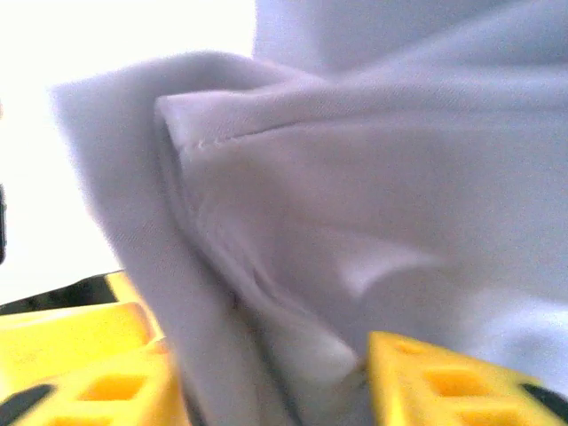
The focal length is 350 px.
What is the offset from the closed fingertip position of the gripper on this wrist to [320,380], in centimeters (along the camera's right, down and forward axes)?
(0.9, 0.9, 0.1)

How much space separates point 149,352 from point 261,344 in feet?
0.10

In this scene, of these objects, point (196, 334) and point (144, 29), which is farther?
point (144, 29)

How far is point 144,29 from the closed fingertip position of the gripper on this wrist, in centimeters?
17.1

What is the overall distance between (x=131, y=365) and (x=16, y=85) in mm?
283

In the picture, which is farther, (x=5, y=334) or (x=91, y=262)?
(x=91, y=262)

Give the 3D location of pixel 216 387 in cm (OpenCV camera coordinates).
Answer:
(-1.5, 3.9, 7.9)

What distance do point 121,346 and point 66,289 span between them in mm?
125

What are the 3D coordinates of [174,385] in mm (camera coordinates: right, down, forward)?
(-22, 34, 70)

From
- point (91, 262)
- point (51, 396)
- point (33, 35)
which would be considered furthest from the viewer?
point (91, 262)

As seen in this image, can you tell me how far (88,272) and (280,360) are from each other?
0.26 meters

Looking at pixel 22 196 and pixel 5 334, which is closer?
pixel 5 334

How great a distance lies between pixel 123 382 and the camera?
7.1cm

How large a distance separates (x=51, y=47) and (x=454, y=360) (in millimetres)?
276

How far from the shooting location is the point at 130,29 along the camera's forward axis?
0.18m

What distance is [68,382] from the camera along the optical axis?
0.210 ft

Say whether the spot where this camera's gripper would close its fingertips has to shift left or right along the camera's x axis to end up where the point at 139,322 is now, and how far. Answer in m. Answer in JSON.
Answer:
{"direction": "left", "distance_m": 0.043}

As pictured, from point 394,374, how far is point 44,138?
292 millimetres

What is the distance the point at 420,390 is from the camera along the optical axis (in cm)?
6.3

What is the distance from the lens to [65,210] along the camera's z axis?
0.28 meters

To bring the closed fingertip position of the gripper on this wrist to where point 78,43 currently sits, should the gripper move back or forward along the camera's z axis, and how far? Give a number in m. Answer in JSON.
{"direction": "forward", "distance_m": 0.113}

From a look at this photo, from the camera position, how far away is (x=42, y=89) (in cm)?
24.2

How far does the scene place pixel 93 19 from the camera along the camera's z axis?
0.637ft

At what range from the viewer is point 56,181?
0.27 meters

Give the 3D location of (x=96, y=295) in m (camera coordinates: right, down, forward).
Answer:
(-0.109, 0.046, 0.200)

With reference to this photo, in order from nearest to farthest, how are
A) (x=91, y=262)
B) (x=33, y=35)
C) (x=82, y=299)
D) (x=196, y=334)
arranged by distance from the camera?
(x=196, y=334), (x=82, y=299), (x=33, y=35), (x=91, y=262)

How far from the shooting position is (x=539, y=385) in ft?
0.21
